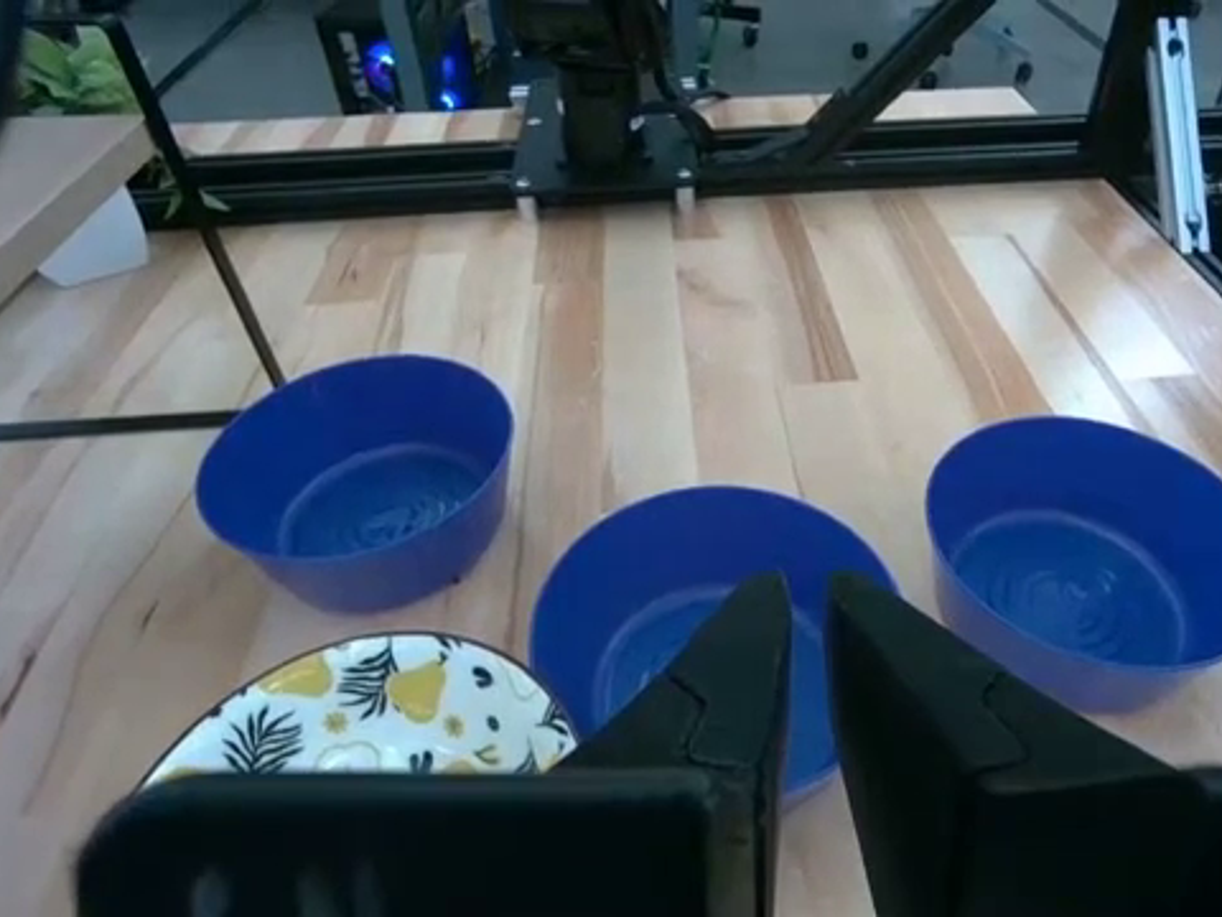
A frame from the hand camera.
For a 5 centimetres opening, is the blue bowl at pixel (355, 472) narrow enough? No.
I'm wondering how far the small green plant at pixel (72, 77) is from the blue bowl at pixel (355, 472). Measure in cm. ~29.3 centimetres.
